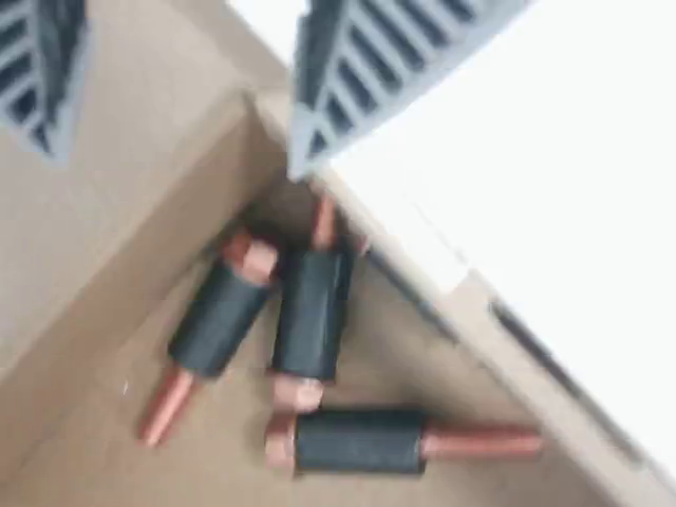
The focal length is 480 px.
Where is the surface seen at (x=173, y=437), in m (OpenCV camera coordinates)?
(-0.068, 0.083, 0.209)

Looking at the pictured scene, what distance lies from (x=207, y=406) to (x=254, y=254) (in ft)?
0.24

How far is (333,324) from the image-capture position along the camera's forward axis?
0.20 metres

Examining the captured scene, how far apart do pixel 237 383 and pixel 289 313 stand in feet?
0.15

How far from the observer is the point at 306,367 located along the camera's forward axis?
191mm

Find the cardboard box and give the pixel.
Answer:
(96,265)

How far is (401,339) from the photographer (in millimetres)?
216

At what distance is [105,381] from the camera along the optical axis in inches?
8.37

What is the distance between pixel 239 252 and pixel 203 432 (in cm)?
8.1

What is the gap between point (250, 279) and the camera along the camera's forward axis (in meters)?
0.20

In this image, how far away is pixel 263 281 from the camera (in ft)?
0.66

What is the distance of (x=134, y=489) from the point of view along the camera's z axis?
0.663 ft

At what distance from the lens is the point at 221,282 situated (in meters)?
0.20

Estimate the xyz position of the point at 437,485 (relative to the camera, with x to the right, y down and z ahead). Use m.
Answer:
(0.046, 0.104, 0.210)

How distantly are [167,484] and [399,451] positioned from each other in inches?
3.89
